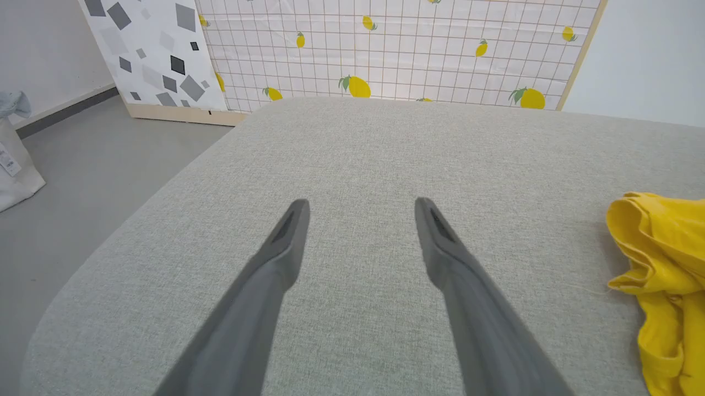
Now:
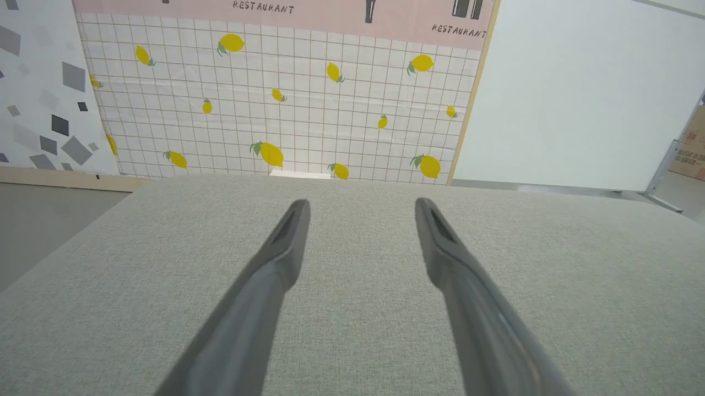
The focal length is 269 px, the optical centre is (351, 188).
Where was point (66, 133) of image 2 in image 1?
[183, 72]
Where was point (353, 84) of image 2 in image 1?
[451, 4]
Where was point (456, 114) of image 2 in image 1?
[574, 37]
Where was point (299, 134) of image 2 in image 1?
[388, 66]
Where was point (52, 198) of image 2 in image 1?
[176, 131]
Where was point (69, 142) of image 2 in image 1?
[185, 81]
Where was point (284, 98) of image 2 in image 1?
[375, 26]
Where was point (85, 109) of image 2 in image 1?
[196, 48]
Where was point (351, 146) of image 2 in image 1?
[442, 78]
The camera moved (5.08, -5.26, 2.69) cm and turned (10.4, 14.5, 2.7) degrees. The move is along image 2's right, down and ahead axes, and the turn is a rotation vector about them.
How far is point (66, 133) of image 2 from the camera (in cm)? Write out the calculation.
In image 1: (183, 72)
Lens distortion: too large to triangulate
Depth by eye ≈ 87.4 cm
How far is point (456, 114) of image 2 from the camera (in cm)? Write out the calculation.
In image 1: (574, 37)
Lens distortion: too large to triangulate
Depth by eye ≈ 92.3 cm
